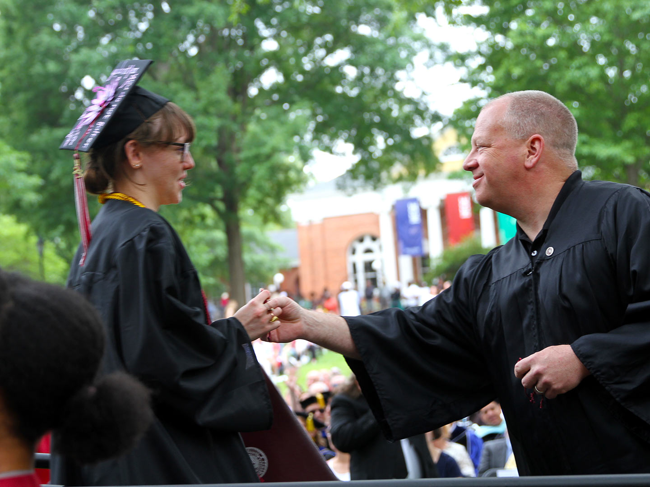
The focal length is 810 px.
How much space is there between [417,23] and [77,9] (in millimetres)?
8784

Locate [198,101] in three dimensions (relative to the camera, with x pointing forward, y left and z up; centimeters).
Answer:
(1944, 305, 343)

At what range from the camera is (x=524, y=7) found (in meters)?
18.6

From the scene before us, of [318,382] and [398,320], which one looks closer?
[398,320]

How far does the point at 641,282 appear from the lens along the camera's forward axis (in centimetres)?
266

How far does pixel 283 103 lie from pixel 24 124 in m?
6.58

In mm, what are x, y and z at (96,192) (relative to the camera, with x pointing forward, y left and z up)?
(2904, 827, 186)

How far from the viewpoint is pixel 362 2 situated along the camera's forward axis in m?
20.5

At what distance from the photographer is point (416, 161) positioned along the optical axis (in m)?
22.1

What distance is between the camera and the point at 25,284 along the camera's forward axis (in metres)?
1.75

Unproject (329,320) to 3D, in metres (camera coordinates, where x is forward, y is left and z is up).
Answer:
(3.35, -0.02, -0.32)

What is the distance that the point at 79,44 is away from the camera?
19.0 meters

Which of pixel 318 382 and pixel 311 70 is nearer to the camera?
pixel 318 382

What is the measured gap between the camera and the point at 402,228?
38468mm

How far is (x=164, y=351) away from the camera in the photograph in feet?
7.80

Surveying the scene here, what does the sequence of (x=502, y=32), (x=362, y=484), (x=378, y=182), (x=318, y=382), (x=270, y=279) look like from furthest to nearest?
(x=270, y=279), (x=378, y=182), (x=502, y=32), (x=318, y=382), (x=362, y=484)

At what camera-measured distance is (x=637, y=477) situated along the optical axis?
5.63 ft

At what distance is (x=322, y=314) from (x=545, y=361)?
1.07 m

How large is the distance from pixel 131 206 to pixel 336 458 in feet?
14.2

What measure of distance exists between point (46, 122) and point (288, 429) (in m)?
19.1

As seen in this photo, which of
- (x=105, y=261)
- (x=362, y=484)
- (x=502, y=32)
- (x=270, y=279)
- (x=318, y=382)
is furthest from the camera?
(x=270, y=279)

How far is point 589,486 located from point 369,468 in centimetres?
413
